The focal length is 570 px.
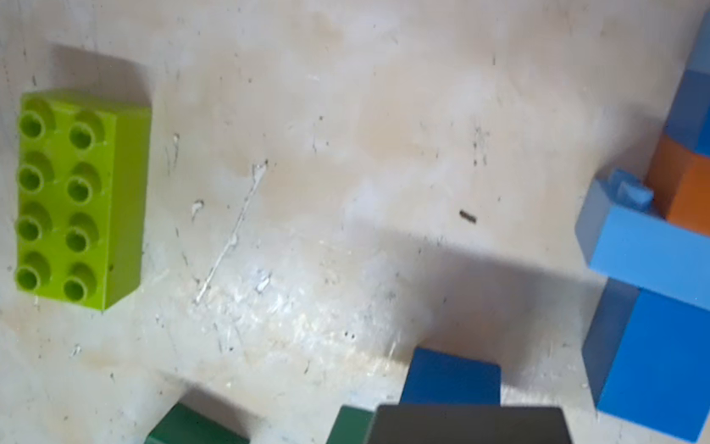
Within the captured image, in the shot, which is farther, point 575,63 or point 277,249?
point 277,249

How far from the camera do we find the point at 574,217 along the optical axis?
18.2 centimetres

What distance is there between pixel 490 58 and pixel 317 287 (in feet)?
0.32

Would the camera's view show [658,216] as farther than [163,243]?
No

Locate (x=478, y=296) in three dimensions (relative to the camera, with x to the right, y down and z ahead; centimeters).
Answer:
(4.4, 2.4, 19.8)

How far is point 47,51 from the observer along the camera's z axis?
0.706 feet

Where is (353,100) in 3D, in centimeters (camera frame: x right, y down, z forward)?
(0.1, -3.8, 19.1)

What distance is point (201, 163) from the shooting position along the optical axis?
0.694 feet

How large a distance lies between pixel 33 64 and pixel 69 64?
0.044 ft

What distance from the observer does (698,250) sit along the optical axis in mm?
143

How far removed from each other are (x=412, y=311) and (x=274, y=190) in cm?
6.3

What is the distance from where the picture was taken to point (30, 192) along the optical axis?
20.3 cm

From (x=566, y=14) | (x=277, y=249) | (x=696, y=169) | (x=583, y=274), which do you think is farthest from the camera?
(x=277, y=249)

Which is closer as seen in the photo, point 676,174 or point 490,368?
point 676,174

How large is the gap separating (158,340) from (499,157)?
5.64 inches

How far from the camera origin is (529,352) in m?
0.20

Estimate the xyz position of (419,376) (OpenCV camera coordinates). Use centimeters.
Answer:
(2.3, 4.8, 19.5)

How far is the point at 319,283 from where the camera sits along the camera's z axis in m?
0.21

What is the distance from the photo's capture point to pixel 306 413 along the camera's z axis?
0.23 metres

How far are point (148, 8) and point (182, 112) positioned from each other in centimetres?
3.3

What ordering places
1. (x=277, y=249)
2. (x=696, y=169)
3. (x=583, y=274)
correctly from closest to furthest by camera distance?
1. (x=696, y=169)
2. (x=583, y=274)
3. (x=277, y=249)

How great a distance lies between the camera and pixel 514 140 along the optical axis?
180mm

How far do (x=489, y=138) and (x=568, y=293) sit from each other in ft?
0.19
